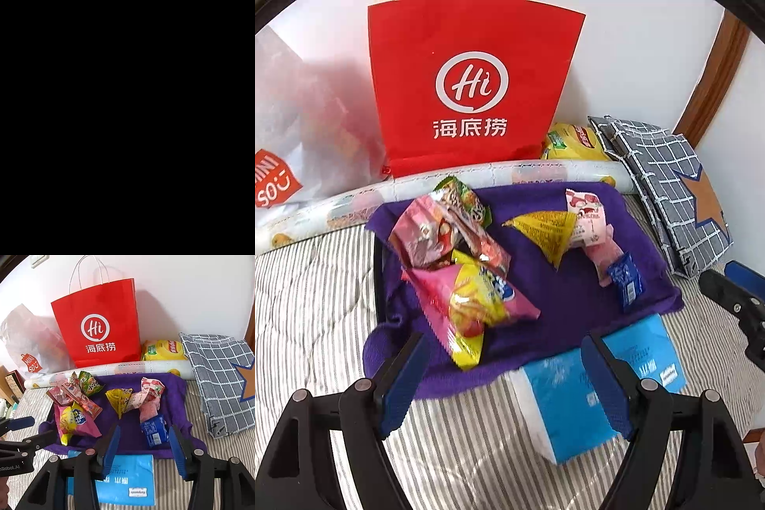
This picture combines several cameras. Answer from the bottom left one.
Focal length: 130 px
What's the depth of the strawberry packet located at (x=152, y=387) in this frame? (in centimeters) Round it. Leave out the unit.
30
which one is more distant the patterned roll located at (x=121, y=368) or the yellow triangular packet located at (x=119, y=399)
patterned roll
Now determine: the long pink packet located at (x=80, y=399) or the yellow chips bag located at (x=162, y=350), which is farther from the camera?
yellow chips bag
